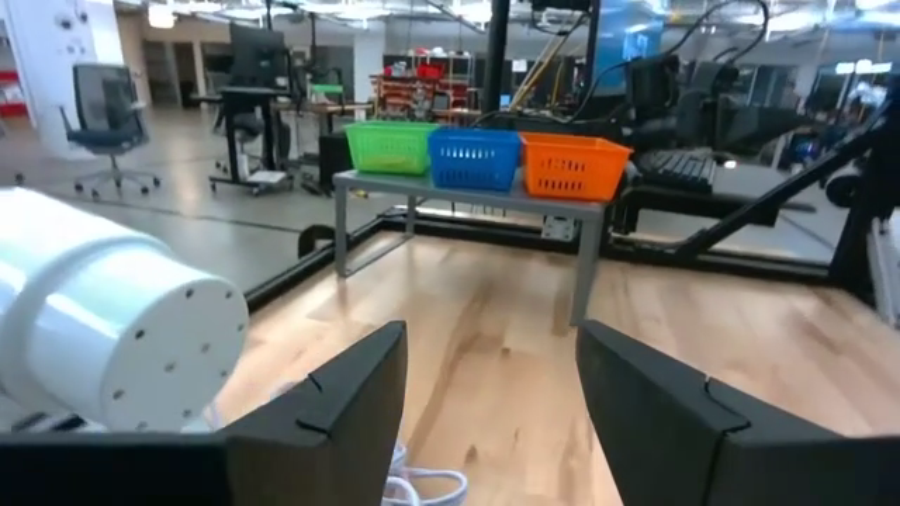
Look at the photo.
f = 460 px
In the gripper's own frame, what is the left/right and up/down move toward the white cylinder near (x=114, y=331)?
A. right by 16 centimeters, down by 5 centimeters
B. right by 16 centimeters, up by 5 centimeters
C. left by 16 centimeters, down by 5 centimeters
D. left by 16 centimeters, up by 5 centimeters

C

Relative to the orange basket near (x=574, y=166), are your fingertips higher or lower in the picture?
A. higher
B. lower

B

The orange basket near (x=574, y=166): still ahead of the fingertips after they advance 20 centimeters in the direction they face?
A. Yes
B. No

A

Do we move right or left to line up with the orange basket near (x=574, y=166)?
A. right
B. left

A

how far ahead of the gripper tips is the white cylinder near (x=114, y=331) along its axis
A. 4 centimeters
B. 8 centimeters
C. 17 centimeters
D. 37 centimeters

B

